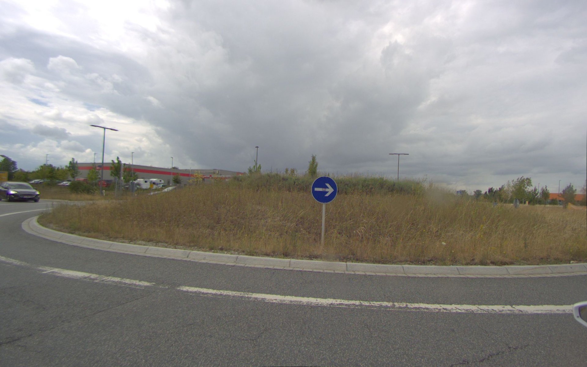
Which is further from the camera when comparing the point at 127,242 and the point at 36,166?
the point at 36,166

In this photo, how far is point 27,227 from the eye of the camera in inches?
355

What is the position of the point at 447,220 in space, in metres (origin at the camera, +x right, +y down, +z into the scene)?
(4.56, 1.02, 9.05)

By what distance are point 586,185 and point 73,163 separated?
104m

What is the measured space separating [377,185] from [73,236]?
11236mm

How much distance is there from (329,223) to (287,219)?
121 cm

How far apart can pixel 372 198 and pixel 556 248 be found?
5.21m

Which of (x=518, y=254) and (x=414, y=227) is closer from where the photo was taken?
(x=518, y=254)

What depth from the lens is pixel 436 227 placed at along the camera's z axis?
8177mm

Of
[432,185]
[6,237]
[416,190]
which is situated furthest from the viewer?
[432,185]

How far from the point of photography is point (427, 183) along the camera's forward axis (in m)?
14.6

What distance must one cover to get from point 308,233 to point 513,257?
4.50m

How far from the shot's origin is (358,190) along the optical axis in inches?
508

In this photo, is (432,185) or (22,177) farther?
(22,177)

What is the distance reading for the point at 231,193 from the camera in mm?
10654

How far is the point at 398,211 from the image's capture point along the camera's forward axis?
9908 mm

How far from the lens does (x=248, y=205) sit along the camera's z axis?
9.90m

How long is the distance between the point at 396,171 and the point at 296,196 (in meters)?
32.5

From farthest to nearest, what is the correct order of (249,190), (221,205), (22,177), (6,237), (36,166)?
(22,177) → (36,166) → (249,190) → (221,205) → (6,237)

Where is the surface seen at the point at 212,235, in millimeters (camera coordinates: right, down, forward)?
(-2123, 1214, 7713)

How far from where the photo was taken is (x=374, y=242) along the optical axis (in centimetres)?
765

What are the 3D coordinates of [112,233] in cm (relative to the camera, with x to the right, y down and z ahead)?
(-456, 115, 749)

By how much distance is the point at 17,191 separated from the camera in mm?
22103
